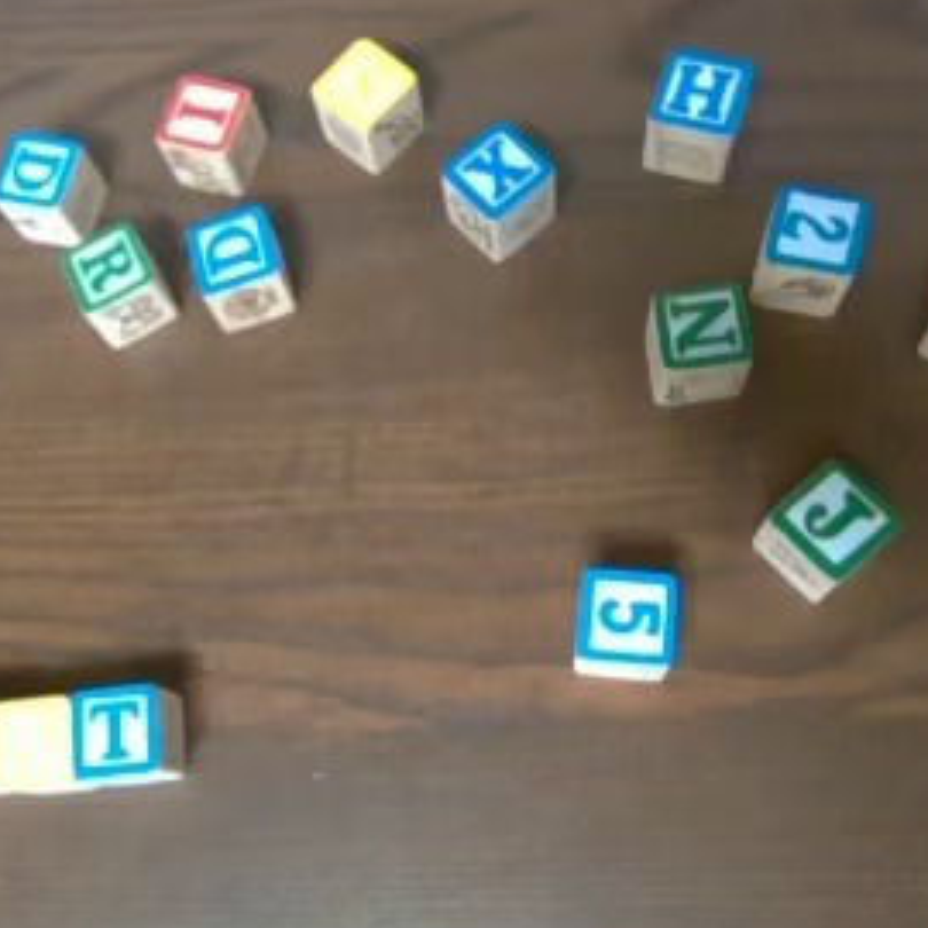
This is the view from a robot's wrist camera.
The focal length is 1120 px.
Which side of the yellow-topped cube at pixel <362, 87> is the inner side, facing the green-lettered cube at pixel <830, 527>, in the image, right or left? Right
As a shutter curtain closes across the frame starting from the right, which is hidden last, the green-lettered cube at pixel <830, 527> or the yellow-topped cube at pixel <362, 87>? The yellow-topped cube
